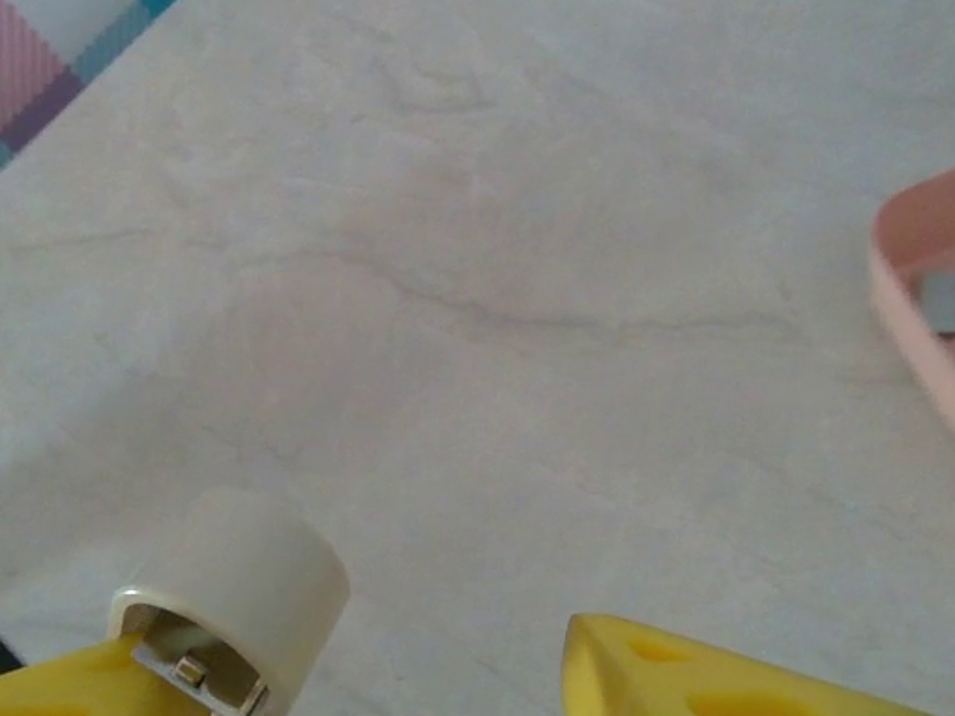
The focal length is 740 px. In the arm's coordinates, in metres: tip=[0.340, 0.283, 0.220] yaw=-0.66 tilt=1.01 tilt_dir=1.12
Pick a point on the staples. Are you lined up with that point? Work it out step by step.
Staples: pixel (946, 300)
Where the gripper would land if it went straight down: (383, 657)
Offset right in the picture ≈ 0.163 m
Offset up in the picture ≈ 0.146 m
Picture right, in the arm's axes = (cos(yaw), sin(yaw)) = (cos(-0.66), sin(-0.66)) = (0.790, -0.613)
Picture up, in the arm's axes = (-sin(yaw), cos(yaw)) = (0.613, 0.790)
Move = offset right × picture right + offset up × picture up = 0.163 × (0.790, -0.613) + 0.146 × (0.613, 0.790) = (0.218, 0.015) m
New position = tip + move = (0.340, 0.283) + (0.218, 0.015) = (0.558, 0.298) m
Length of the move = √(0.218² + 0.015²) = 0.219 m
Lined up (within 0.02 m)? 0.219 ≥ 0.02, so no
